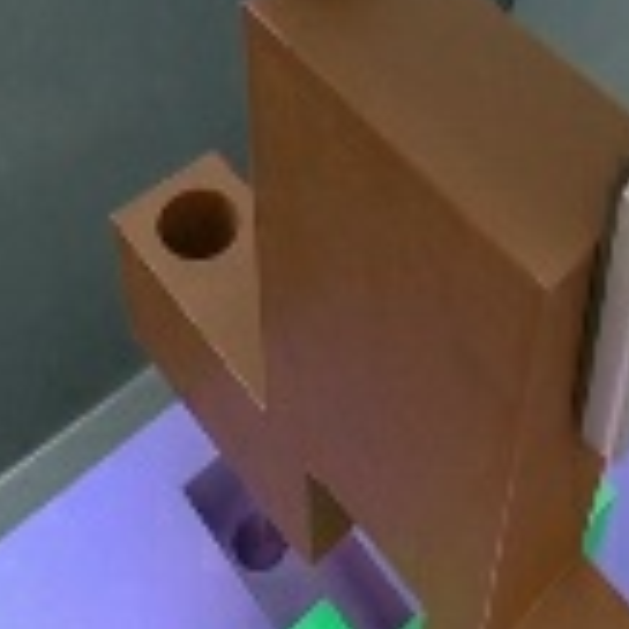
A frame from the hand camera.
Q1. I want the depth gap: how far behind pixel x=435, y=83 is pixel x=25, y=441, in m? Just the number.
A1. 0.237

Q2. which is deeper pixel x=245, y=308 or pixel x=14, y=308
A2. pixel x=14, y=308

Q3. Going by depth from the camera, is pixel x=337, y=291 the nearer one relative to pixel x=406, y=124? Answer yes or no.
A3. no

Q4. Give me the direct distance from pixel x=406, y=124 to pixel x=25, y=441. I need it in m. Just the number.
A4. 0.278

